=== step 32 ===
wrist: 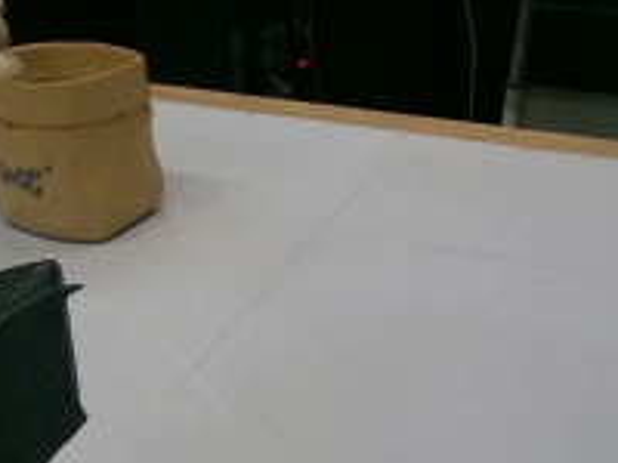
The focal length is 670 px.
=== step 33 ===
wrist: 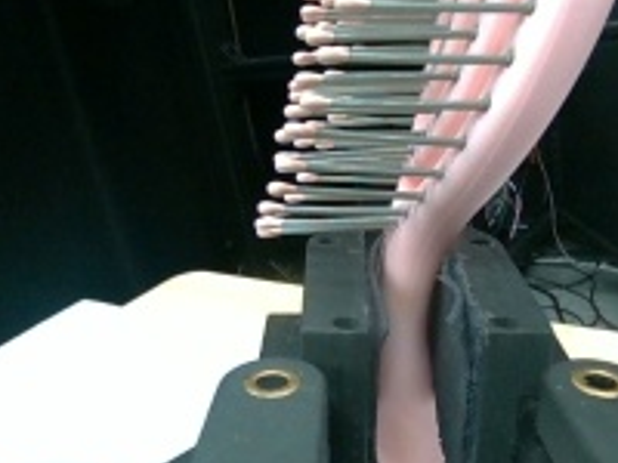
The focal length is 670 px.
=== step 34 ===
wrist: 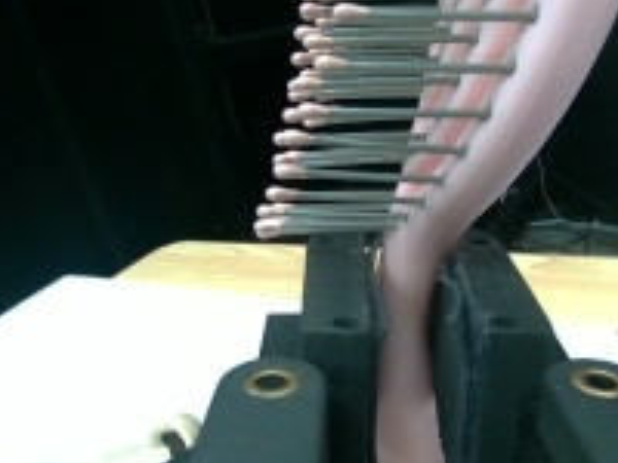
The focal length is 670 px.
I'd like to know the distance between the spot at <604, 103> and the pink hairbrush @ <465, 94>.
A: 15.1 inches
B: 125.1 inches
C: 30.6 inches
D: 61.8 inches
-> D
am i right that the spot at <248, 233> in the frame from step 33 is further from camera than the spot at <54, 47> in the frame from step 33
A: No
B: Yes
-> B
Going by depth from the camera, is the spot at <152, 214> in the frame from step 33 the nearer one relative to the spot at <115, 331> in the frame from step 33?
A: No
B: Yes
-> A
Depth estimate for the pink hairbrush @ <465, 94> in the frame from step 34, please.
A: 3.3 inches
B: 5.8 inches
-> A
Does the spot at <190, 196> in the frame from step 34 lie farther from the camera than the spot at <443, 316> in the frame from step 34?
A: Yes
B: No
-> A
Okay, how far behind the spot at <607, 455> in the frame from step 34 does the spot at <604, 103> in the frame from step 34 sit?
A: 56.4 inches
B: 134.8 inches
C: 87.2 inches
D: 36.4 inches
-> A
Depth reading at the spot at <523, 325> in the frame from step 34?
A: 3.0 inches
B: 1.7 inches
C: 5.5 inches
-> A
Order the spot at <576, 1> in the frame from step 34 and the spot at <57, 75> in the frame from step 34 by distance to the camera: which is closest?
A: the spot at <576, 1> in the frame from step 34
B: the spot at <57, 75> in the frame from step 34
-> A
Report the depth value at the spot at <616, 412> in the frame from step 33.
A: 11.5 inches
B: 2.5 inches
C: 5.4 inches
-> B
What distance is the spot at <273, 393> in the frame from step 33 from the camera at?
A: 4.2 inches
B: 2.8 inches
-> B
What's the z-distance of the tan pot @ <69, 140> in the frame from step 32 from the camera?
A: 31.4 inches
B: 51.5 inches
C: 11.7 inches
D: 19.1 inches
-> C
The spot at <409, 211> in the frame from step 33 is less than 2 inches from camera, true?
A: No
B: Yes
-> A
